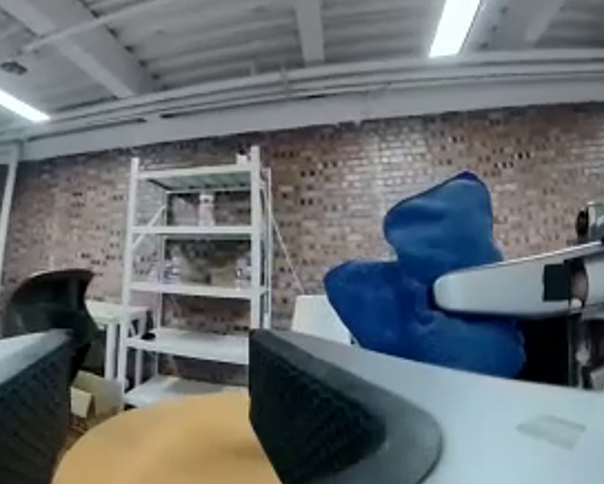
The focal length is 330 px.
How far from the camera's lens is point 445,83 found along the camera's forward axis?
2.575 m

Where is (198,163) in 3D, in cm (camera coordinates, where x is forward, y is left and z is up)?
(286.5, 89.5, 70.2)

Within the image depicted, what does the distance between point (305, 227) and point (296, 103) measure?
106.1 centimetres

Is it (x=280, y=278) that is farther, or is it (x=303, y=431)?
(x=280, y=278)

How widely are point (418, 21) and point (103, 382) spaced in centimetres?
349.7

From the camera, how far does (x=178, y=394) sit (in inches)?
93.68

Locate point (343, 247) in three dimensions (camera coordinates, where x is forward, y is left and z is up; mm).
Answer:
(2768, -317, -44)

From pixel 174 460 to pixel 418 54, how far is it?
3.208 m

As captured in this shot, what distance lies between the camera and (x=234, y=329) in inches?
107.64

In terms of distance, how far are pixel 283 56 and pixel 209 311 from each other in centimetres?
225.1

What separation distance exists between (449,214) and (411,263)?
0.041 metres

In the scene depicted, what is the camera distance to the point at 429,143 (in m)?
2.800

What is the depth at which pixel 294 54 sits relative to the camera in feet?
8.592

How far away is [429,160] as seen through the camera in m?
2.787

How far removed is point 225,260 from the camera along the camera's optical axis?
2.774m

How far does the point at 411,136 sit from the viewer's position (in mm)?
2807

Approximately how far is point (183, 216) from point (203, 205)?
60.4 centimetres

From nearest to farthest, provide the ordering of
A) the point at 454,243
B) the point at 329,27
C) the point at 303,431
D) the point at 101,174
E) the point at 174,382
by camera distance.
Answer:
the point at 303,431 → the point at 454,243 → the point at 329,27 → the point at 174,382 → the point at 101,174

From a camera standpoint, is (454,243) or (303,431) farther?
(454,243)

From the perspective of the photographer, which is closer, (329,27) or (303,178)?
(329,27)

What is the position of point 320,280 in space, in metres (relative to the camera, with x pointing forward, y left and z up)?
(2.749, -0.148, -0.299)

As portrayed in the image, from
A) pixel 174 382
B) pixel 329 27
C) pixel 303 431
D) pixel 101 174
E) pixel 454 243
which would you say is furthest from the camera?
pixel 101 174

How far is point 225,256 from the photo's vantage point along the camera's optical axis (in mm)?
2779
